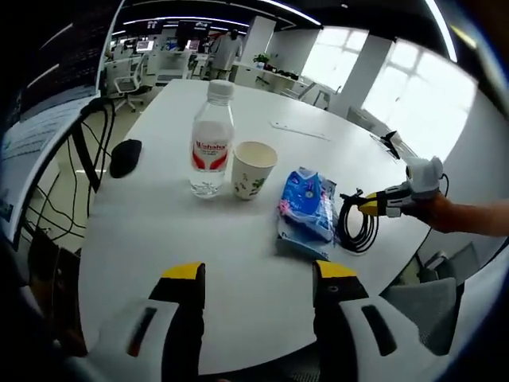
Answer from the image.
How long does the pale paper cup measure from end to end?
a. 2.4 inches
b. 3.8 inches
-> b
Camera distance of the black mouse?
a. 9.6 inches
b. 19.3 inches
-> a
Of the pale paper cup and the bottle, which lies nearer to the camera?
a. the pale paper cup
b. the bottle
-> b
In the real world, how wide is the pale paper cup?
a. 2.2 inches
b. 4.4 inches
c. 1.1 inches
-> a
